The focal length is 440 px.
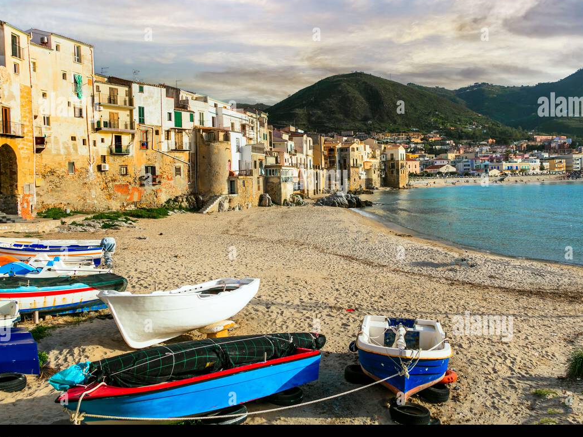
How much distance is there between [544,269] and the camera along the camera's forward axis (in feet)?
67.0

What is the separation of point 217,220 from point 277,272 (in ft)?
65.6

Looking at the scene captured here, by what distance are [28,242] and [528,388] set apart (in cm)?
1842

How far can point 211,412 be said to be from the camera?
6.88 metres

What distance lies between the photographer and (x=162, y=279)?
1565cm

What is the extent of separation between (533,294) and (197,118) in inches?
1600

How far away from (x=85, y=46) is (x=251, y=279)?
104 ft

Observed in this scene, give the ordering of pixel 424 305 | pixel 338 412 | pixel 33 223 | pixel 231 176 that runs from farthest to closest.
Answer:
pixel 231 176, pixel 33 223, pixel 424 305, pixel 338 412

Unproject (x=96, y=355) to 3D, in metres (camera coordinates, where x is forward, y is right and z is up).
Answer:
(9.19, -3.95, -2.78)

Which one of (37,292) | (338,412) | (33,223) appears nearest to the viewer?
(338,412)

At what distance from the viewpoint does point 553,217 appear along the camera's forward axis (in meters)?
46.1

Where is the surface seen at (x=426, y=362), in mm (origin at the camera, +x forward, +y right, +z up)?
(7462, 2346, -2484)

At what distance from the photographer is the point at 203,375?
6.75 meters

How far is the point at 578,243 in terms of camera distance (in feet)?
95.5

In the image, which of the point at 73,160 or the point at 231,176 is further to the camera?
the point at 231,176

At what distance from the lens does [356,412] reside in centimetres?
733

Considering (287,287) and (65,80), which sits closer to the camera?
(287,287)

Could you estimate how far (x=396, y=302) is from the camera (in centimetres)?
1395

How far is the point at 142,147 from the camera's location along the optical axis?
39365 mm

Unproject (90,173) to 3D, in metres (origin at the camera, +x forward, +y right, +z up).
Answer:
(35.02, -15.68, 3.55)

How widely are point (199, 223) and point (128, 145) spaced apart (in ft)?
32.7

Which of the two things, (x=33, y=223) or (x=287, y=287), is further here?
(x=33, y=223)

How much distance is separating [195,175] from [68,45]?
51.0ft
